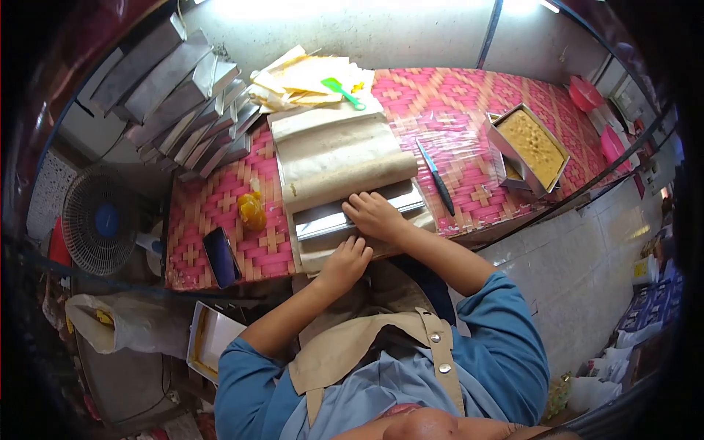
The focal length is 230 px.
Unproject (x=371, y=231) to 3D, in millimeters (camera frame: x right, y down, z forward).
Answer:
(47, 26, 449)

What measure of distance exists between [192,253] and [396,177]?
1.839 ft

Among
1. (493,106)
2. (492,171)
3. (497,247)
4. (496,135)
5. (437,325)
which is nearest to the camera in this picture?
(437,325)

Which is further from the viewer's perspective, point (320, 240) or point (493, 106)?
point (493, 106)

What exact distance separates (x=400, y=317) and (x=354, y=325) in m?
0.07

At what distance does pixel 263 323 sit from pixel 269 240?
8.11 inches

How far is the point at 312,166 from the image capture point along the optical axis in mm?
544

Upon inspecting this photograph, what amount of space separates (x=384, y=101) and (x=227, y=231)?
1.885 feet

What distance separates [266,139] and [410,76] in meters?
0.53

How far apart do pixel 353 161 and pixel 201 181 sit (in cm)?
45.8

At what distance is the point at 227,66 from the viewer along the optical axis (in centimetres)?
39.7

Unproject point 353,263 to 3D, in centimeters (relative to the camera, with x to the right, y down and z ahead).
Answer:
(1.2, 8.3, 40.8)

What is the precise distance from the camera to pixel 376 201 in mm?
444

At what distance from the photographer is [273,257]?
0.48 m

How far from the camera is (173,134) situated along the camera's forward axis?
0.36 m

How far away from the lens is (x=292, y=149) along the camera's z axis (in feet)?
1.80

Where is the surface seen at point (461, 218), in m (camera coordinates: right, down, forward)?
(0.264, 0.000, 0.477)

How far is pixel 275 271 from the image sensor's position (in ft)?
1.54

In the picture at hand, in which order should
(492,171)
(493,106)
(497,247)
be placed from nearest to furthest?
(492,171)
(493,106)
(497,247)

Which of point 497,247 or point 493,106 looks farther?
point 497,247

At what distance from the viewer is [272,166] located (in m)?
0.56

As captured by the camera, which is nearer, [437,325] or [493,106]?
[437,325]

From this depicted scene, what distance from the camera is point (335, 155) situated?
0.55 metres
